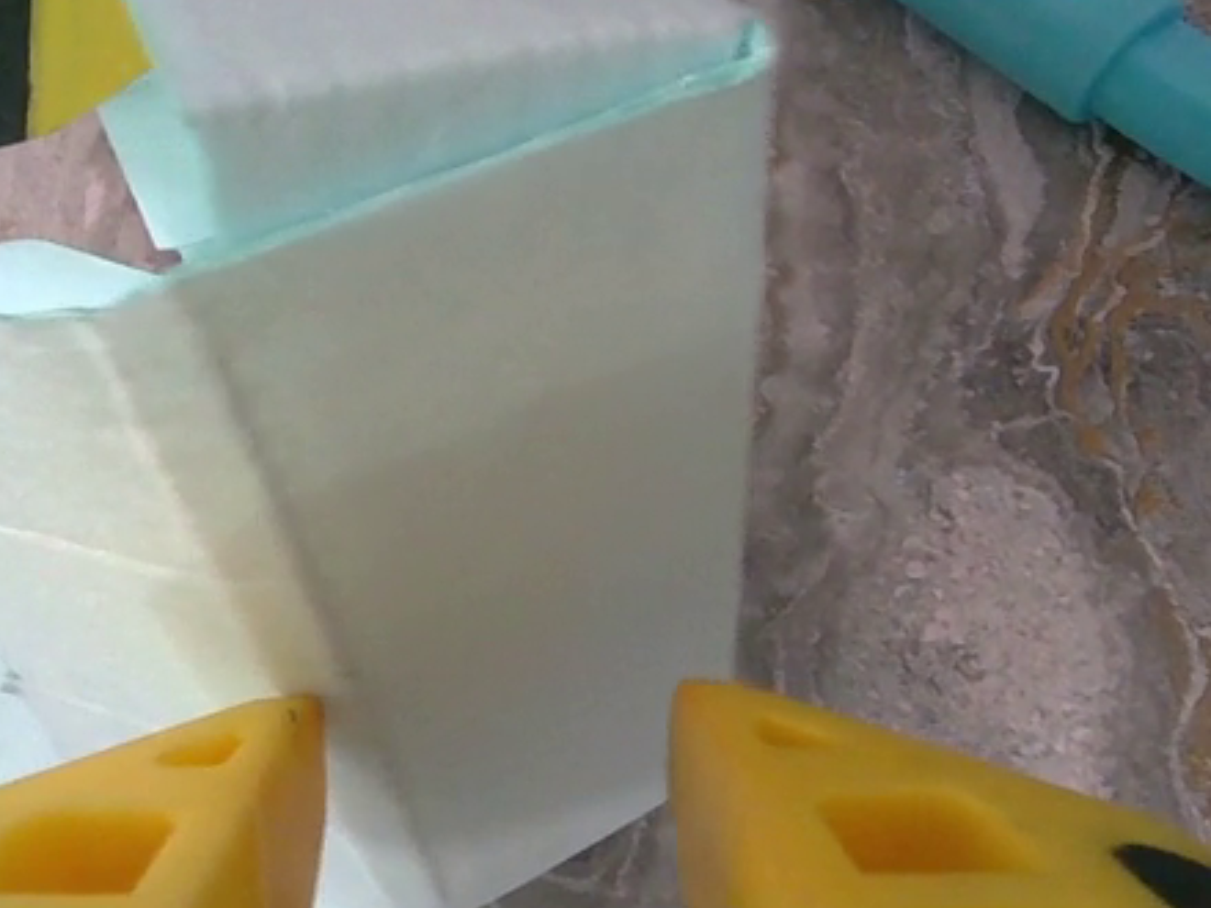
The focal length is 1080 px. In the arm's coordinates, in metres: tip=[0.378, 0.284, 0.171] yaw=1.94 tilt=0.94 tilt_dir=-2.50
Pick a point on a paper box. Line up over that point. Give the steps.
Paper box: pixel (403, 458)
Going straight down, the gripper lands at: (747, 798)
Gap right in the picture: about 0.000 m
Gap up in the picture: about 0.019 m
Picture right, in the arm's axes = (cos(yaw), sin(yaw)) = (cos(1.94), sin(1.94)) = (-0.361, 0.933)
Picture up, in the arm's axes = (-sin(yaw), cos(yaw)) = (-0.933, -0.361)
Move = gap right * picture right + gap up * picture up = 0.000 * (-0.361, 0.933) + 0.019 * (-0.933, -0.361) = (-0.018, -0.007) m
New position = tip + move = (0.378, 0.284) + (-0.018, -0.007) = (0.360, 0.277) m
Length of the move = sqrt((-0.018)^2 + (-0.007)^2) = 0.019 m
Already lined up (within 0.02 m)? 0.019 < 0.02, so yes
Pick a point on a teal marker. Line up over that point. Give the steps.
Teal marker: pixel (1049, 9)
Going straight down, the gripper lands at: (747, 798)
Gap right in the picture: about 0.088 m
Gap up in the picture: about 0.153 m
Picture right, in the arm's axes = (cos(yaw), sin(yaw)) = (cos(1.94), sin(1.94)) = (-0.361, 0.933)
Picture up, in the arm's axes = (-sin(yaw), cos(yaw)) = (-0.933, -0.361)
Move = gap right * picture right + gap up * picture up = 0.088 * (-0.361, 0.933) + 0.153 * (-0.933, -0.361) = (-0.175, 0.027) m
New position = tip + move = (0.378, 0.284) + (-0.175, 0.027) = (0.203, 0.311) m
Length of the move = sqrt((-0.175)^2 + 0.027^2) = 0.177 m
Already lined up (within 0.02 m)? 0.177 >= 0.02, so no
